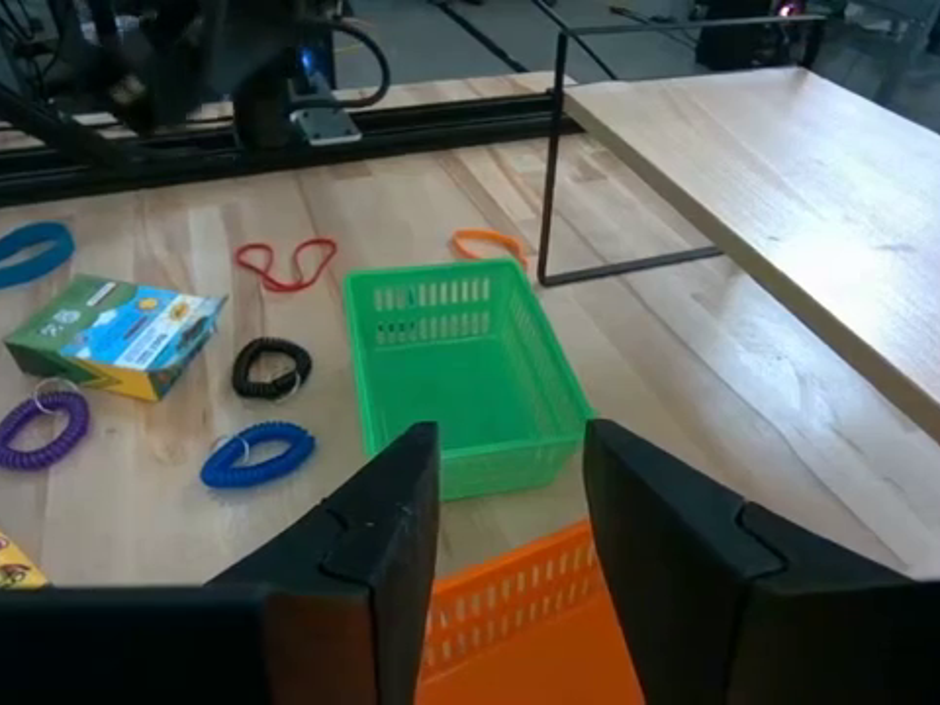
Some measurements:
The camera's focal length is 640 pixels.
Looking through the wrist camera, on which side of the gripper would you find the purple coil: left or right?
Left
After the wrist spins the camera 360 degrees about its viewing axis, where does the purple coil appear, right or left?
Left
